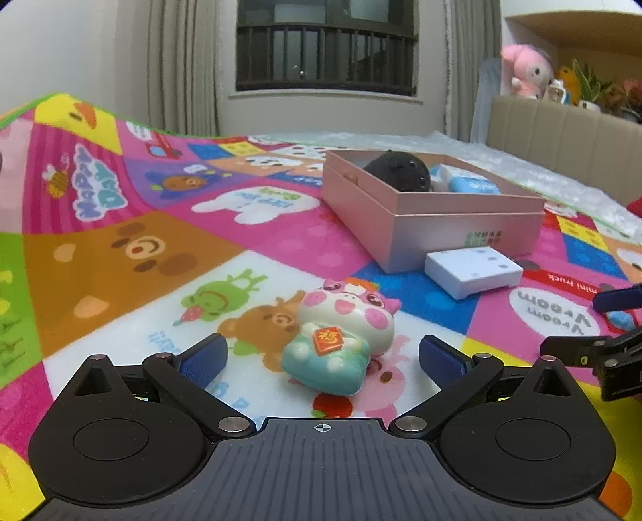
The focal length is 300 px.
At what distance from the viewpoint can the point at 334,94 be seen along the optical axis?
1.95 m

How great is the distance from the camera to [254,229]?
30.5 cm

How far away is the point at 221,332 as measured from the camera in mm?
173

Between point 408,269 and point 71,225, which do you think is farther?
point 71,225

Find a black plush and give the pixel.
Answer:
[399, 170]

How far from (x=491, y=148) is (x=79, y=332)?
5.923ft

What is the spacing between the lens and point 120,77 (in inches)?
40.51

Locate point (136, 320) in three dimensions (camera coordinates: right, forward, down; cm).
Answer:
(-12.7, 17.6, 3.9)

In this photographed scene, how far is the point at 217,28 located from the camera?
1.47 metres

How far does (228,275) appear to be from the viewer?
0.23m

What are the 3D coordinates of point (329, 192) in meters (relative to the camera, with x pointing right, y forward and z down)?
(0.009, 0.362, -0.088)

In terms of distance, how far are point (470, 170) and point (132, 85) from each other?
1828 mm

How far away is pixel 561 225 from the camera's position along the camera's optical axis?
0.36 m

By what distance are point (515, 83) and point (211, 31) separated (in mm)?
1904

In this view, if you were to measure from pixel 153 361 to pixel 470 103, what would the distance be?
100.53 inches

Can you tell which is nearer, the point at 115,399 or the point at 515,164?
the point at 115,399

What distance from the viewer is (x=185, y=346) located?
159mm

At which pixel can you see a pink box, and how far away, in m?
[433,213], 0.220 m

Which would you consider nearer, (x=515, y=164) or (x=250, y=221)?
(x=250, y=221)
